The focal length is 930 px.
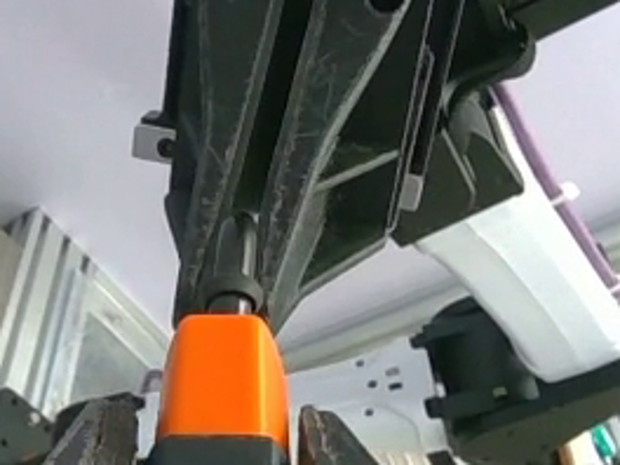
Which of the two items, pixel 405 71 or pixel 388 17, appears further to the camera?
pixel 405 71

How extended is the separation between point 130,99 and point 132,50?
0.050m

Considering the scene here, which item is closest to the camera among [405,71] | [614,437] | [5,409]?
[405,71]

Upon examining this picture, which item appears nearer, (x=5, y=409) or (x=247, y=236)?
(x=247, y=236)

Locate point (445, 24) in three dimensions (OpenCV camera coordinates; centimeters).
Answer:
(3.3, -5.2, 24.0)

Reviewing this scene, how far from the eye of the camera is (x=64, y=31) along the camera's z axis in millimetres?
743

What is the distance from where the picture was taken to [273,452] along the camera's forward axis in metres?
0.121

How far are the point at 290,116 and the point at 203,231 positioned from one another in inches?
1.18

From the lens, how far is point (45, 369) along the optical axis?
773mm

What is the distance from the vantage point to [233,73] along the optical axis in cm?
19.3

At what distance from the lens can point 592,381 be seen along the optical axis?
1.631 ft

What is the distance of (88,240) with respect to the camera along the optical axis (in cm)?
90.4

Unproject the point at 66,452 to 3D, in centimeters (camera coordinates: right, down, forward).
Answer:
(-3.1, 2.7, 11.2)

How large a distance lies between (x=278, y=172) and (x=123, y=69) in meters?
0.617

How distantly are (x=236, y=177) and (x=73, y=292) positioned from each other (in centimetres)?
71.0

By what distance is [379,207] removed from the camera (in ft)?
0.783

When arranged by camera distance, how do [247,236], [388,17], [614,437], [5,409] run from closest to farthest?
1. [247,236]
2. [388,17]
3. [5,409]
4. [614,437]

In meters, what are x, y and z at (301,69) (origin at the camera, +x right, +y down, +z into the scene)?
(-0.002, -0.034, 0.195)

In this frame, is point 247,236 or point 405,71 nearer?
point 247,236

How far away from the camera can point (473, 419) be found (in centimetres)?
51.9

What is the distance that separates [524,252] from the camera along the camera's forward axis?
433mm

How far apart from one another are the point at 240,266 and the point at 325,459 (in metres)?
0.067
